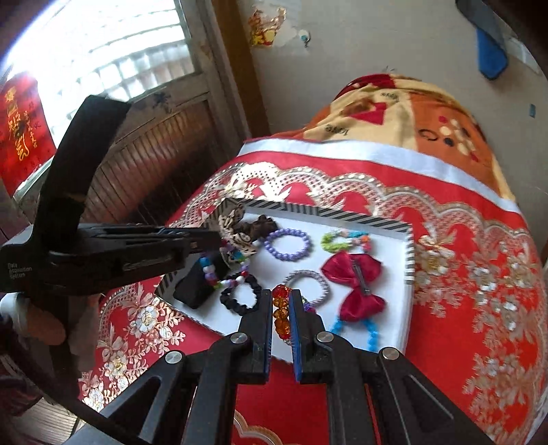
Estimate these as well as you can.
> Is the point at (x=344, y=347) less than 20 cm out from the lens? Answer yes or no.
yes
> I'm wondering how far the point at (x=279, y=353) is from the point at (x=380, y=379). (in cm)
The distance is about 18.2 cm.
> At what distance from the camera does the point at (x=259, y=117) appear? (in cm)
I'd say 72.8 cm.
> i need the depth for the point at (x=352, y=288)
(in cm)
About 25.7 cm from the camera.
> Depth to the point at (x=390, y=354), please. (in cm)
It's about 6.4 cm away.
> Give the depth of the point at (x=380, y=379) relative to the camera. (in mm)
Maybe 58 mm.
